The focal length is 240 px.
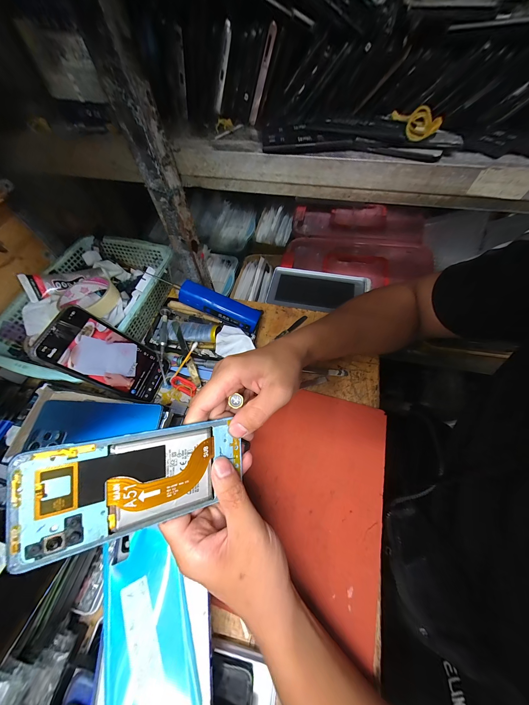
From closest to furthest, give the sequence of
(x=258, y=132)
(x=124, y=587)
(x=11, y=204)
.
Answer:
(x=124, y=587) < (x=258, y=132) < (x=11, y=204)

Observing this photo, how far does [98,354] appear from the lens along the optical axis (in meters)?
0.304

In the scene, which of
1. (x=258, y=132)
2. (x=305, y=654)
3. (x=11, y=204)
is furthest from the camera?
(x=11, y=204)

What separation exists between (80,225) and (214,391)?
0.863m

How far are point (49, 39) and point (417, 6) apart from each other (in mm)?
329

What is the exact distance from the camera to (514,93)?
0.717ft

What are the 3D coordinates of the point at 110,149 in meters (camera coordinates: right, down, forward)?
(-0.181, -0.239, 0.279)

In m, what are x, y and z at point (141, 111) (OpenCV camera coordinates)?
(-0.109, -0.214, 0.211)

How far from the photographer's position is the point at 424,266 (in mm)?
473

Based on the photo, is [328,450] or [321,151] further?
[328,450]

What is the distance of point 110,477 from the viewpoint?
172mm

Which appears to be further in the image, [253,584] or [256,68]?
[256,68]

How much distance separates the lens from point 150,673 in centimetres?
19.8

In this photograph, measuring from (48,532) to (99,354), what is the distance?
0.667ft

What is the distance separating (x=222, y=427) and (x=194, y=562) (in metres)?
0.099

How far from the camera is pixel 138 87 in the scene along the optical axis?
0.662 feet

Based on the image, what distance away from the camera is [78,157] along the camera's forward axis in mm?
289

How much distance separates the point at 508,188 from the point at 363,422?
28.4 cm

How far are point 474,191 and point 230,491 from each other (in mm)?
358

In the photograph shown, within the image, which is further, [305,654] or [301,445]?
[301,445]

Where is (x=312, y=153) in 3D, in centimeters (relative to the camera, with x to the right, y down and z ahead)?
(4.8, -19.8, 23.6)

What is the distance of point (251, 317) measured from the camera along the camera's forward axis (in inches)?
15.24

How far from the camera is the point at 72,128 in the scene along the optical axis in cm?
28.9
